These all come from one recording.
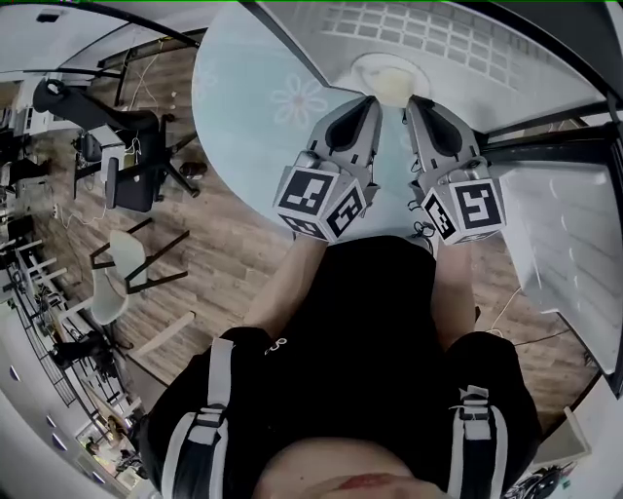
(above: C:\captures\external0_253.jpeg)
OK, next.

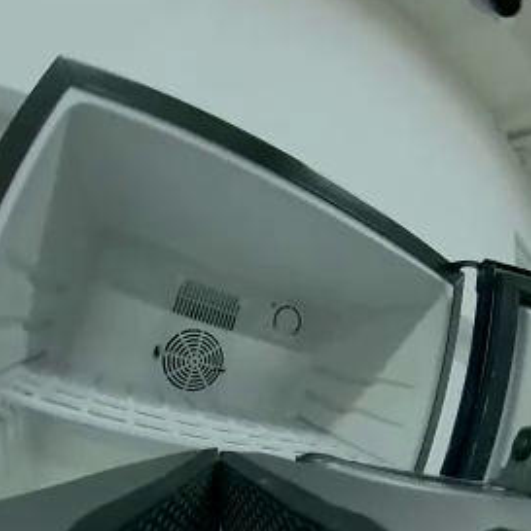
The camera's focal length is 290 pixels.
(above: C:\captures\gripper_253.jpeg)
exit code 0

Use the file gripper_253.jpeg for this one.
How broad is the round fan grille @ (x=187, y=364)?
7.6cm

